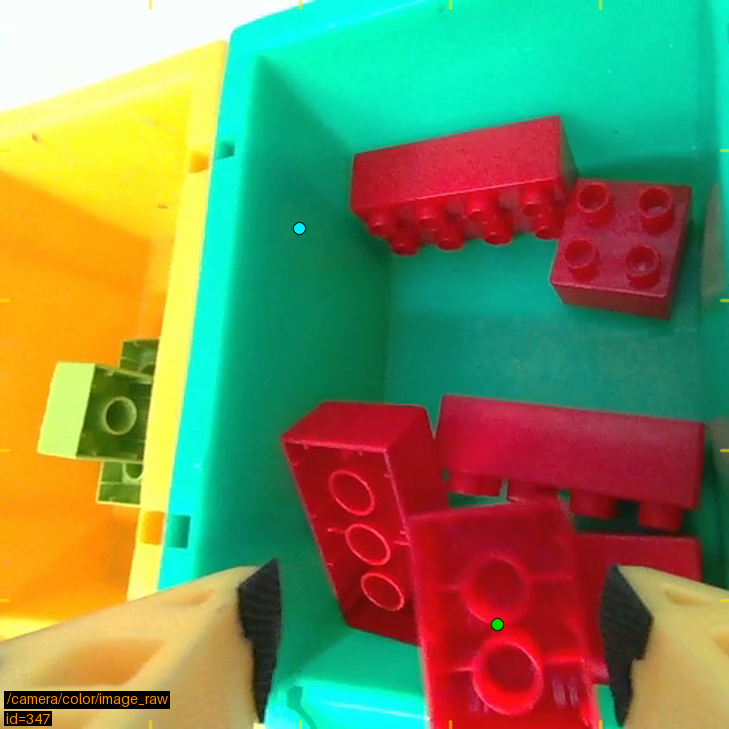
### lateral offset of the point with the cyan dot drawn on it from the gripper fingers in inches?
1.4 inches left.

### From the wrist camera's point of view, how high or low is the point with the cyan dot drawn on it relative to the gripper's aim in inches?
1.5 inches up.

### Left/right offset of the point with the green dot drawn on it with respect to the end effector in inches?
0.5 inches right.

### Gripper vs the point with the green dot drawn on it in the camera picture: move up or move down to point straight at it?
Down.

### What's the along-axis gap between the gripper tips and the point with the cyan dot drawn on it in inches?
Around 3.6 inches.

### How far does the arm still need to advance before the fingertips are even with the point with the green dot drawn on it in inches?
Around 0.6 inches.

